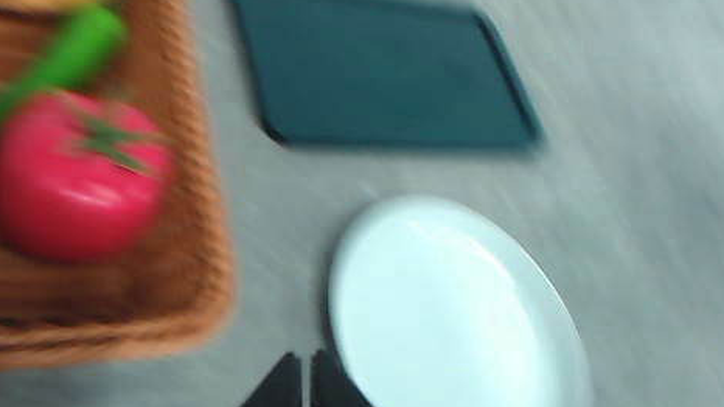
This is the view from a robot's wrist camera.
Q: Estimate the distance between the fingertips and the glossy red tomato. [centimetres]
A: roughly 20.6 centimeters
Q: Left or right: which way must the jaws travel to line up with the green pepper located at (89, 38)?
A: left
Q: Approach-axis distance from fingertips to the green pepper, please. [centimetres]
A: roughly 28.6 centimeters
